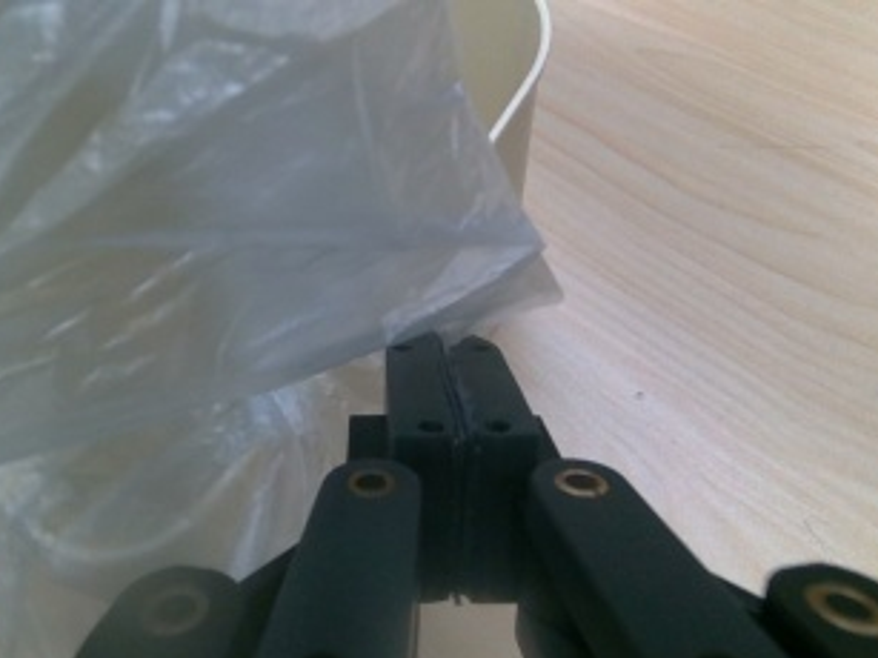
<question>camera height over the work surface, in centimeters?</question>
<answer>25.2 cm</answer>
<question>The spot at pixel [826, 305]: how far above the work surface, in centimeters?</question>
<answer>0.0 cm</answer>
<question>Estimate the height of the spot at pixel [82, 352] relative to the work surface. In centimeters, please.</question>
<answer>6.5 cm</answer>
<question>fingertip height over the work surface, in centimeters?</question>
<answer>14.4 cm</answer>
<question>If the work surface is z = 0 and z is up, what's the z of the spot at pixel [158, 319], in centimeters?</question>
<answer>6.8 cm</answer>
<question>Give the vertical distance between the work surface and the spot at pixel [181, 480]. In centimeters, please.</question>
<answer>3.8 cm</answer>
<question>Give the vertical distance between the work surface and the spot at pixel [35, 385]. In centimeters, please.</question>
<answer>6.5 cm</answer>
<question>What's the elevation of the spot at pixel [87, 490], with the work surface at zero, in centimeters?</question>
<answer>4.3 cm</answer>
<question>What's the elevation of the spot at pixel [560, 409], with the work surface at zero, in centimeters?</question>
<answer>0.0 cm</answer>
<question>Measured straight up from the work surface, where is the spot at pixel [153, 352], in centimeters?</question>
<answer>6.4 cm</answer>
